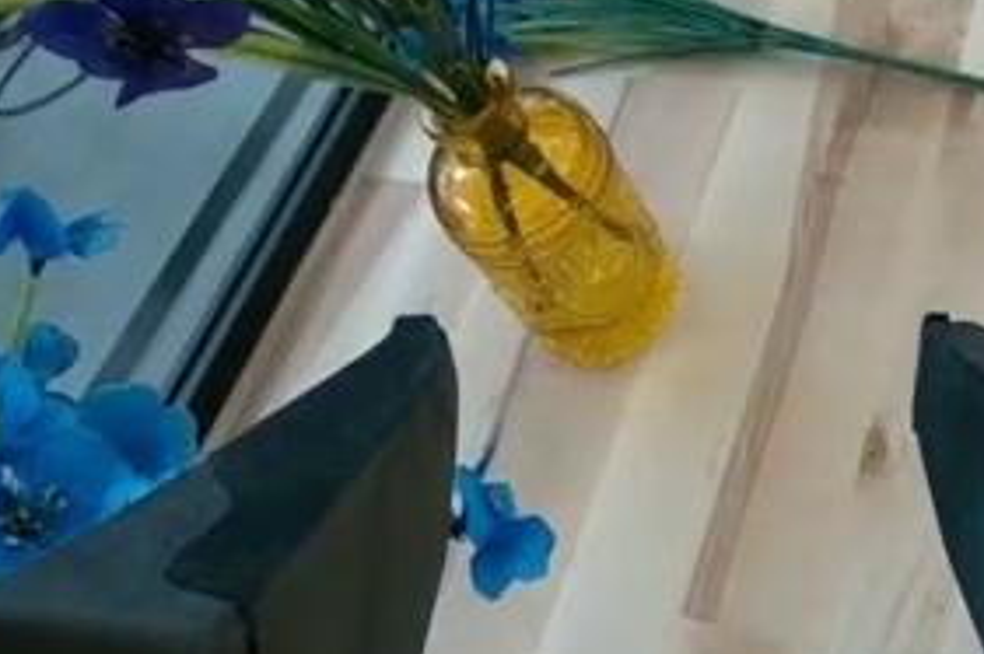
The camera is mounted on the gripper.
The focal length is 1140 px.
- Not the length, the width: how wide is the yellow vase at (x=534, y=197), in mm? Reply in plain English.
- The yellow vase at (x=534, y=197) measures 58 millimetres across.
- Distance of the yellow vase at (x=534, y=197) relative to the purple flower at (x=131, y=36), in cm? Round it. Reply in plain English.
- Measured point to point, the purple flower at (x=131, y=36) and the yellow vase at (x=534, y=197) are 20 centimetres apart.
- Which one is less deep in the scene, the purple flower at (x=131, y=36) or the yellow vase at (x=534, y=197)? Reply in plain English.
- Of the purple flower at (x=131, y=36) and the yellow vase at (x=534, y=197), the camera is closer to the purple flower.
